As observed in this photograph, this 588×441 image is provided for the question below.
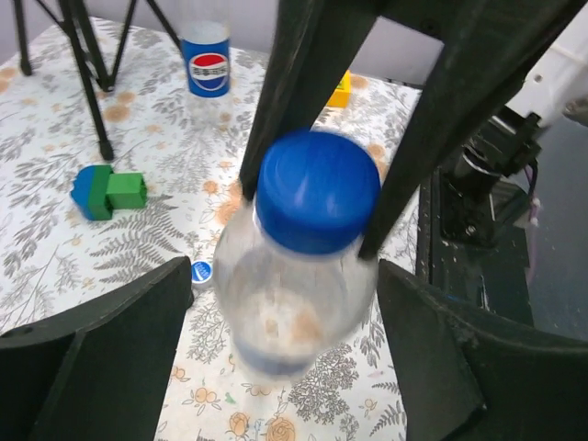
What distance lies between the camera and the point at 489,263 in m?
0.455

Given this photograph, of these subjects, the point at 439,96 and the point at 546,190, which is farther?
the point at 546,190

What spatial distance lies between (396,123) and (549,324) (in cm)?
35.9

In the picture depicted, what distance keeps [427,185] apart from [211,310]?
1.150 ft

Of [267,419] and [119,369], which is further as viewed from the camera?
[267,419]

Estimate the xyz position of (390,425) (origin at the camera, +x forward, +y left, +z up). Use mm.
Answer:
(339, -99, -192)

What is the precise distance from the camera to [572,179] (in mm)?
560

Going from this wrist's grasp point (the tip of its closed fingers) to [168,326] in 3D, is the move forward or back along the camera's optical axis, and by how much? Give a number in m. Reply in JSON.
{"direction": "back", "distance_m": 0.024}

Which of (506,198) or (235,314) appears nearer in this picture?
(235,314)

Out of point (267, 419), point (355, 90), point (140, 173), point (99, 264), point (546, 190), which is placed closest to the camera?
point (267, 419)

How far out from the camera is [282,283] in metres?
0.100

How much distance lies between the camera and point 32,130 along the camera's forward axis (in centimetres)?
51.5

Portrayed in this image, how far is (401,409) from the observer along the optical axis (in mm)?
349

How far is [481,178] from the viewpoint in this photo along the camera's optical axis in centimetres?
47.4

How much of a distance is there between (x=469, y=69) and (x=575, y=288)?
51.2cm

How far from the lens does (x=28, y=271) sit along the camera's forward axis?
394 millimetres

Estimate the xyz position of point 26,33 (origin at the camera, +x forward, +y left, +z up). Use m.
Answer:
(0.530, 0.388, 0.283)

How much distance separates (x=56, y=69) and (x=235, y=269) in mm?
673

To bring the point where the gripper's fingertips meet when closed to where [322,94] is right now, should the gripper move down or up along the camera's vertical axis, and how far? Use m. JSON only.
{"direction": "up", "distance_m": 0.055}

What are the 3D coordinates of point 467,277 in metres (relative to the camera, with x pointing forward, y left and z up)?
(0.441, -0.222, -0.065)

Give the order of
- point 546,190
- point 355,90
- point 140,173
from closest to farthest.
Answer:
point 140,173, point 546,190, point 355,90

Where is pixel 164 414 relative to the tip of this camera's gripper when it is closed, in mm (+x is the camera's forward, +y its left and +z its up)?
(178, 110, -157)

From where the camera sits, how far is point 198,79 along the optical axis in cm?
46.5

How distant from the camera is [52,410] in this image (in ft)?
0.212

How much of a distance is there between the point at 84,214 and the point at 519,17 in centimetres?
46.6

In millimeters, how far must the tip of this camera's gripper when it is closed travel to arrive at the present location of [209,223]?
317

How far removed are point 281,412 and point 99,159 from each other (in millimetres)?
400
